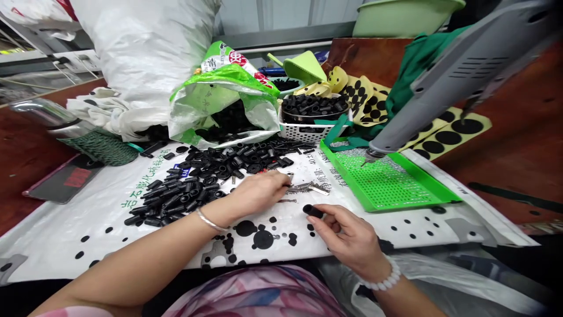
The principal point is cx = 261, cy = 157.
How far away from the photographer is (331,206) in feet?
0.678

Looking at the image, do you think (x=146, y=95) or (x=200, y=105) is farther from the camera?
(x=146, y=95)

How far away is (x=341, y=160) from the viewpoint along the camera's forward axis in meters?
0.352

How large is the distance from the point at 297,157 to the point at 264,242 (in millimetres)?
266

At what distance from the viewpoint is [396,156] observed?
330 mm

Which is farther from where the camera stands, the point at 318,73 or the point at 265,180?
the point at 318,73

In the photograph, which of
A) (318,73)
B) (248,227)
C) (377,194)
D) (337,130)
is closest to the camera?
(248,227)

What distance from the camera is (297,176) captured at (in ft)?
1.103

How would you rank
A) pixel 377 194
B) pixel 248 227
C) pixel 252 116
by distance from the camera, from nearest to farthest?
1. pixel 248 227
2. pixel 377 194
3. pixel 252 116

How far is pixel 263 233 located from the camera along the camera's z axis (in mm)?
241

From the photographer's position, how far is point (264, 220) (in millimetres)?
259

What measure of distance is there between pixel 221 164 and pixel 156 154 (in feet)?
0.854

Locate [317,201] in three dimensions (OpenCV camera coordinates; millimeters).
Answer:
(114, 119, 280)

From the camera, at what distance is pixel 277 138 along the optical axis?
0.398m

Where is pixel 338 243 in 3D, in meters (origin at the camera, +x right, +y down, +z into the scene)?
(0.103, 0.152, 0.182)

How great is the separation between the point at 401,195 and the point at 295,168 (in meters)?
0.216

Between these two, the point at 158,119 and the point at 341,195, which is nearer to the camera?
the point at 341,195

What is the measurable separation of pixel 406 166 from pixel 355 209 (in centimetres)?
18.5

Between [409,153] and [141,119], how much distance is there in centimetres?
68.2

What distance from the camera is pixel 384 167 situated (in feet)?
1.054

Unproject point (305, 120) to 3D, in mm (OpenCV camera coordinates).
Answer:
(141, -157, 436)

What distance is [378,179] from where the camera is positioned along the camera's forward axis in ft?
0.987

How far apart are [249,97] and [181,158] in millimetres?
317
